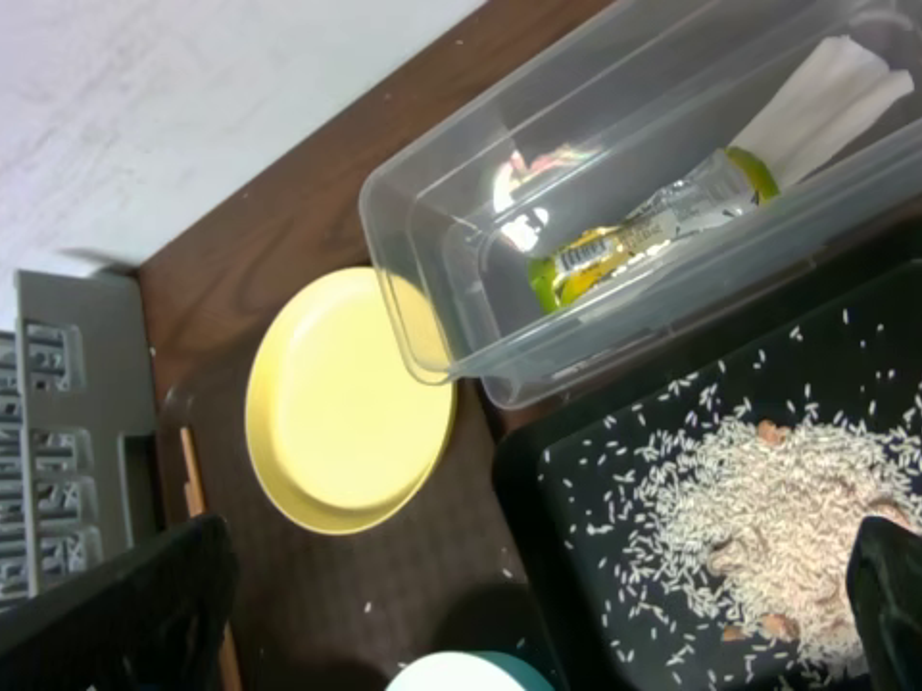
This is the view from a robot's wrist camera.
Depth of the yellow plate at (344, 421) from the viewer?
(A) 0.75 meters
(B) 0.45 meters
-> (B)
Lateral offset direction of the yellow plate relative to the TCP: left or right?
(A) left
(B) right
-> (A)
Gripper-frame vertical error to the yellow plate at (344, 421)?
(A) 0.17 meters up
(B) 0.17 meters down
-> (B)
